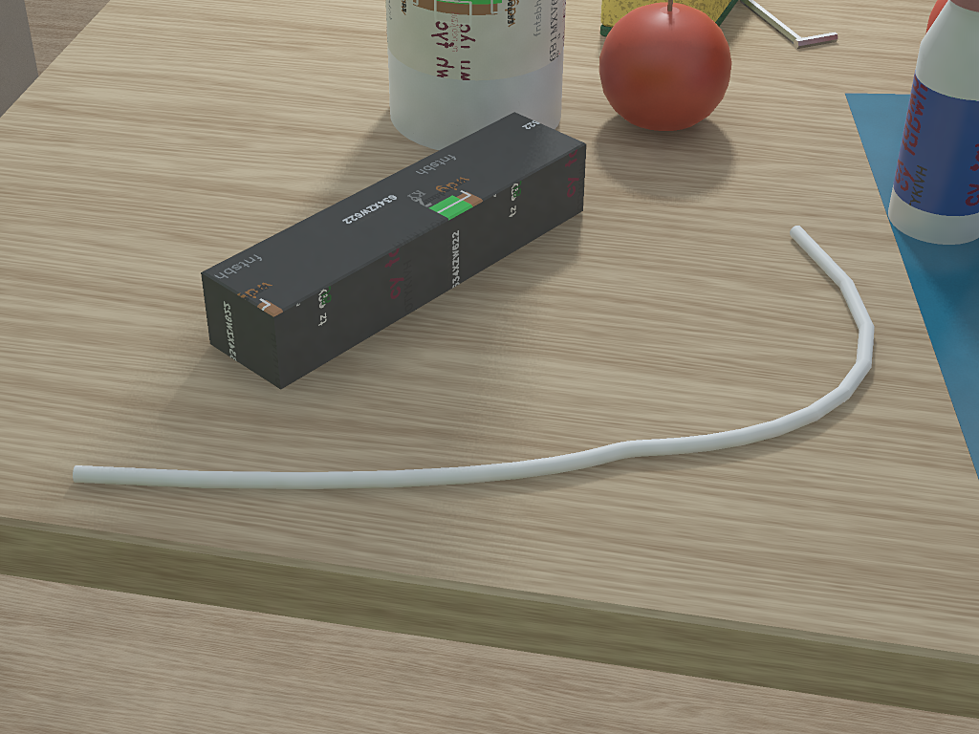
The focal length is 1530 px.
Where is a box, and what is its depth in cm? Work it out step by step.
Pixel: (391, 248)
Edges: (368, 186), (428, 301)
Apparent span = √((428 - 368)² + (301 - 186)²) = 130 px
Physical span ≈ 5.6 cm
Depth = focal length · physical span / apparent span = 1530 · 5.6 / 130 = 65.9 cm
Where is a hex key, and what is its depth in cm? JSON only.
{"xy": [787, 31], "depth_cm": 85.3}
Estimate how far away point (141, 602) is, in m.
1.71
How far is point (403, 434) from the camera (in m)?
0.58
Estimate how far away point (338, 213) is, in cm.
63.6
